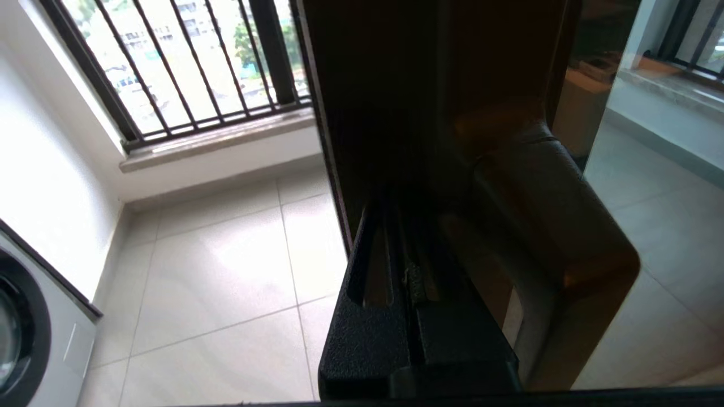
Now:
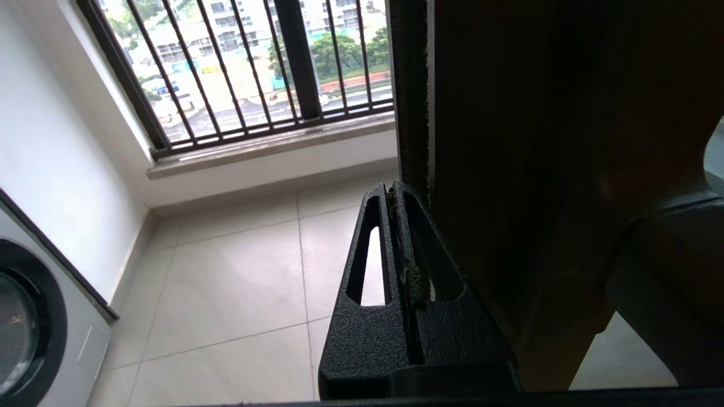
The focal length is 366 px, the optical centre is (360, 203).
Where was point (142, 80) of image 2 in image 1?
[108, 71]
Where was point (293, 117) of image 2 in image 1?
[269, 103]
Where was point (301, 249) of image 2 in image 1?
[286, 234]
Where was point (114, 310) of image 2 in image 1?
[97, 307]
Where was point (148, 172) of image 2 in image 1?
[121, 165]
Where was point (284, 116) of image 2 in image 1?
[259, 103]
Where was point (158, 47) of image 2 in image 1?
[124, 36]
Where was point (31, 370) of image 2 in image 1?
[17, 371]
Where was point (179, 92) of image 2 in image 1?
[148, 82]
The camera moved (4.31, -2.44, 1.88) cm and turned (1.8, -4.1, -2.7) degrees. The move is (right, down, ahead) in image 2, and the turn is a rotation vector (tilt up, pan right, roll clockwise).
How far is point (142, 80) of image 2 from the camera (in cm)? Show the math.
In image 1: (108, 71)
Lens distortion: small
With the camera's turn undone = (108, 71) rotated by (-1.8, 4.1, 2.7) degrees = (153, 79)
Shift in x = 153 - 142 = 11 px
Pixels from centre = 153 - 360 = -207 px
Depth = (focal length · move right - pixels from centre · move ahead) / shift = (366 · 4.31 - (-207) · 1.88) / 11 = (1577.46 - (-389.16)) / 11 = 1966.62 / 11 = 178.8 cm
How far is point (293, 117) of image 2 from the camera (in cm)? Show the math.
In image 1: (269, 103)
Lens distortion: small
With the camera's turn undone = (269, 103) rotated by (-1.8, 4.1, 2.7) degrees = (301, 113)
Shift in x = 301 - 293 = 8 px, too small to triangulate
Depth ≈ 217.7 cm
